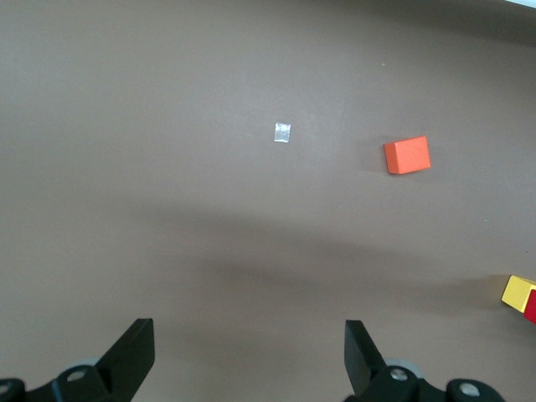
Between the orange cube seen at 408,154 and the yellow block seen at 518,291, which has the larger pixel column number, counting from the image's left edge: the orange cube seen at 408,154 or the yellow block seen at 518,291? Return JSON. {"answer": "the yellow block"}
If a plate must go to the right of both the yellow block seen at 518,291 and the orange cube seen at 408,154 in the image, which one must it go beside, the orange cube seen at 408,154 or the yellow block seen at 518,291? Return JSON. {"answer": "the yellow block"}
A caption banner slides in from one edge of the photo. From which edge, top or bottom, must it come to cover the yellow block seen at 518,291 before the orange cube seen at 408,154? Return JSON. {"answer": "bottom"}
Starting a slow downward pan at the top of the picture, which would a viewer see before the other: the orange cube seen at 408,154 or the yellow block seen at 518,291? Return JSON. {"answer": "the orange cube"}
